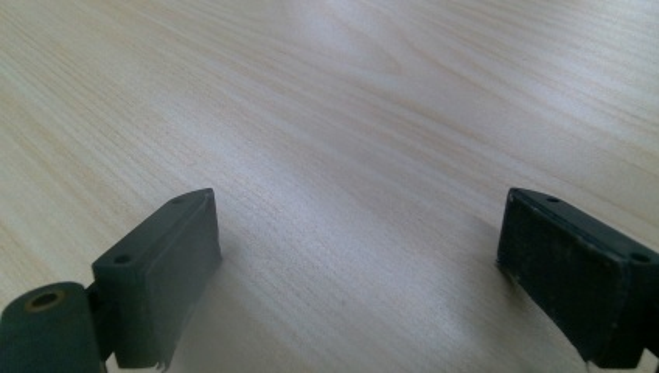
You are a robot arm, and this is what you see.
**Question:** What's the range from the camera to the point at (x=524, y=292) (meters)?
**Answer:** ~0.097m.

**Question:** Find the distance between the point at (x=117, y=122) and the point at (x=104, y=224). (in meters)
**Answer:** ~0.042m.

**Question:** Camera-to-point at (x=117, y=122) range (meters)?
**Answer:** ~0.128m.

**Question:** Between the point at (x=600, y=339) and the point at (x=104, y=224), how much farther out is the latter (meters)?
**Answer:** ~0.046m.

**Question:** How long would a straight line from the point at (x=582, y=86) to the point at (x=333, y=327) be (meters)?
**Answer:** ~0.134m.

**Question:** Quick one: depth of the point at (x=333, y=327) (meters)?
**Answer:** ~0.094m.

**Question:** I want to know how far the point at (x=501, y=70) is from the camera. (in meters)
**Answer:** ~0.139m.

**Question:** The point at (x=582, y=86) — depth (meters)?
**Answer:** ~0.134m.

